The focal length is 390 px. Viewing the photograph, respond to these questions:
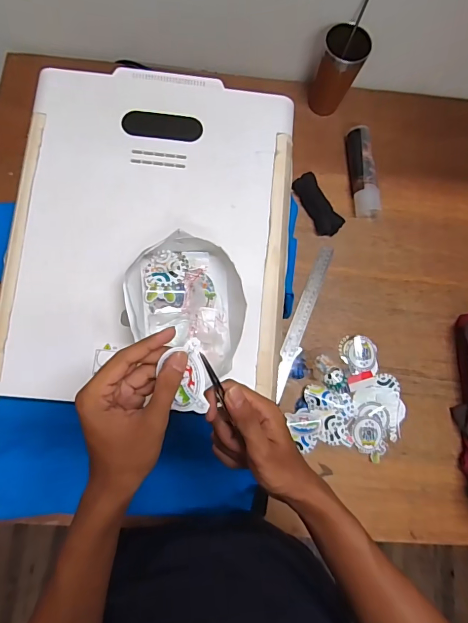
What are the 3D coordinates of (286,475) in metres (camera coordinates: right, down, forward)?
(0.047, 0.149, 0.352)

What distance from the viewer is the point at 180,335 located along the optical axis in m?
0.530

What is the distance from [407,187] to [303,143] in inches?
9.18

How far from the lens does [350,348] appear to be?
2.409 ft

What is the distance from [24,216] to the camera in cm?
55.2

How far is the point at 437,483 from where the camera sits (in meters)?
0.696

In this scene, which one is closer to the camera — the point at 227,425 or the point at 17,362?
the point at 227,425

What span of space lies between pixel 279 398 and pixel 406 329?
0.280 m

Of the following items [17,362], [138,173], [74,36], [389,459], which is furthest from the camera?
[74,36]

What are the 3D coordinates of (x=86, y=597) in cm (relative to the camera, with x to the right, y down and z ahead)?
(-12.1, 23.3, 30.9)

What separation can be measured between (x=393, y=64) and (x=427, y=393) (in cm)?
69.0

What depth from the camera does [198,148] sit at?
595 millimetres

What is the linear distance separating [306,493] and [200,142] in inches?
19.85

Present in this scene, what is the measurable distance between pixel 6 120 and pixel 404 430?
962 millimetres

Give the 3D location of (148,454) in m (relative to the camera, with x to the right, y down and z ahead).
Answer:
(-0.071, 0.119, 0.318)

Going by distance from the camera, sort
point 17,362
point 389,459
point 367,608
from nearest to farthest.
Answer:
1. point 367,608
2. point 17,362
3. point 389,459

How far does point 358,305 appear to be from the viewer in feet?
2.494

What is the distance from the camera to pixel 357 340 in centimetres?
74.3

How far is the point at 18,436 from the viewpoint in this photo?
1.964 ft

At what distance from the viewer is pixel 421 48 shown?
0.812m

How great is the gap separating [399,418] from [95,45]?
0.985 m

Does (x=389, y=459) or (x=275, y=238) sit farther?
(x=389, y=459)

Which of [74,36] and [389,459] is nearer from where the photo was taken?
[389,459]
